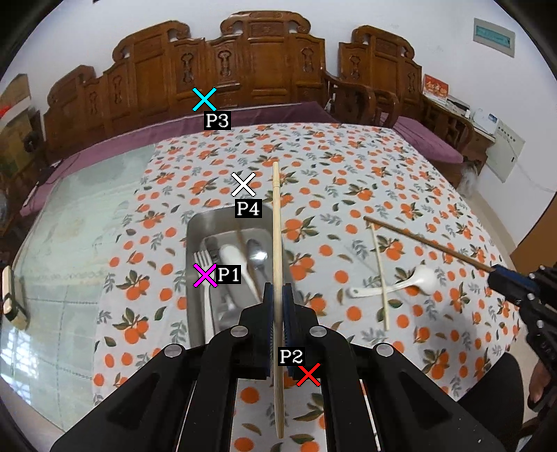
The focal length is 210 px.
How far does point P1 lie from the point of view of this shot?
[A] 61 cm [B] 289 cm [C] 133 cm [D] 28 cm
[D]
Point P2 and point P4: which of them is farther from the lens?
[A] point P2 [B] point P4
[B]
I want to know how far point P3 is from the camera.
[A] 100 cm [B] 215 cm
[A]
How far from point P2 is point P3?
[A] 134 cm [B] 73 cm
[A]
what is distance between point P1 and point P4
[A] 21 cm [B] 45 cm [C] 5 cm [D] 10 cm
[A]
